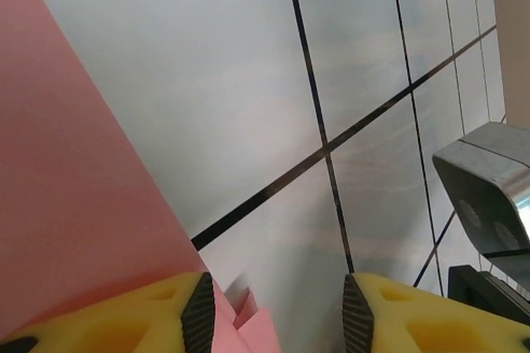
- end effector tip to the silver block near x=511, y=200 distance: 2.3 inches
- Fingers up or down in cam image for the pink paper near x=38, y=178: up
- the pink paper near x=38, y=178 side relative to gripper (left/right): left
